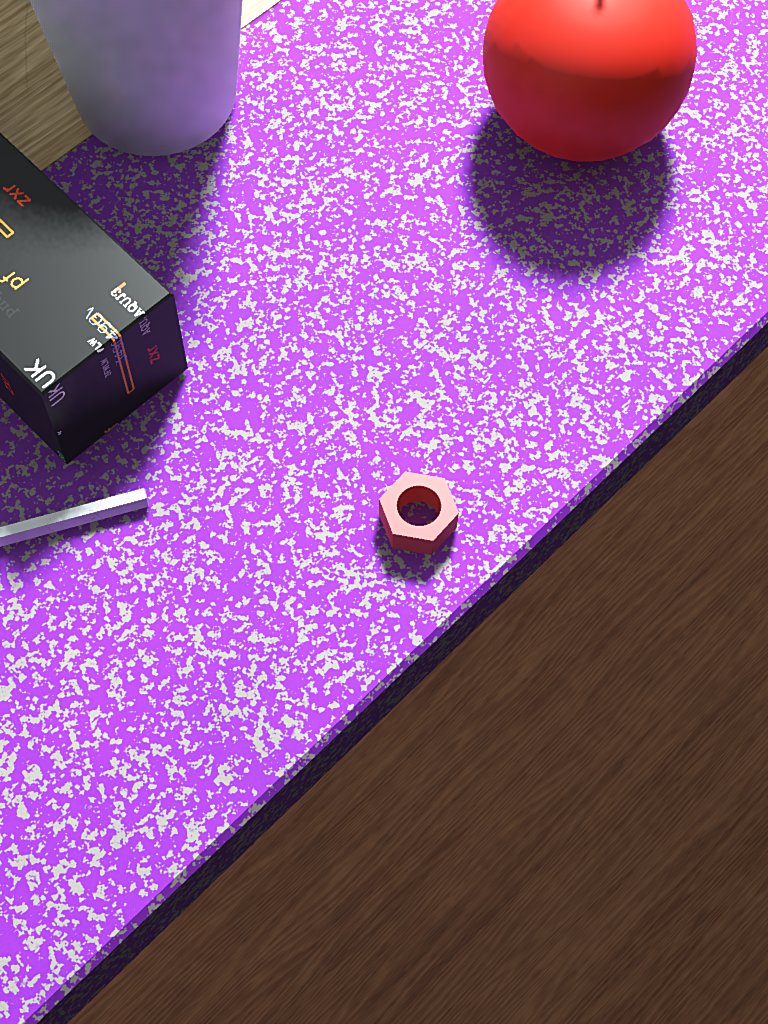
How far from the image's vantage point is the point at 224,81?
48.3cm

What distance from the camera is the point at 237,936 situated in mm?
1054

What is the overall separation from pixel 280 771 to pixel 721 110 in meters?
0.26

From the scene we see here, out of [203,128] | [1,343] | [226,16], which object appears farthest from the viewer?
[203,128]

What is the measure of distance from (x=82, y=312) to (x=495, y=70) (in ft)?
0.47

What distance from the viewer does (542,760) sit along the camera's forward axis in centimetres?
110.7

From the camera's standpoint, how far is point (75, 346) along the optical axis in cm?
42.2

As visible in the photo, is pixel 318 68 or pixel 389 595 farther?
pixel 318 68

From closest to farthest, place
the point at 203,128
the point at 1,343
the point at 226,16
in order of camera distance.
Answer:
1. the point at 1,343
2. the point at 226,16
3. the point at 203,128

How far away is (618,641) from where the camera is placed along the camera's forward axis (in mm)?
1145

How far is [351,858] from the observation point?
1.08m

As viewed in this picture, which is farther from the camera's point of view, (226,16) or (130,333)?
(226,16)

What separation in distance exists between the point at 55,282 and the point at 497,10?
15.4cm

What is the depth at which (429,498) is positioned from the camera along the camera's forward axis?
447 mm

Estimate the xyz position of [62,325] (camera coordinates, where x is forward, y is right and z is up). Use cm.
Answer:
(42.5, -8.5, 5.0)

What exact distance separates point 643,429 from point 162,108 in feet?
0.56

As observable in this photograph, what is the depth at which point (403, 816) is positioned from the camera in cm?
108.9

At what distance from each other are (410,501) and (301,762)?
0.264 ft

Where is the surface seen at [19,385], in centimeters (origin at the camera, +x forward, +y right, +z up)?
(42.8, -9.8, 3.4)

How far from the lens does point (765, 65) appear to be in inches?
20.41

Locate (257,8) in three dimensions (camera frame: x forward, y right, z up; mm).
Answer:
(524, -41, 165)

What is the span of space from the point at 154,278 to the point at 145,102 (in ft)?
0.23
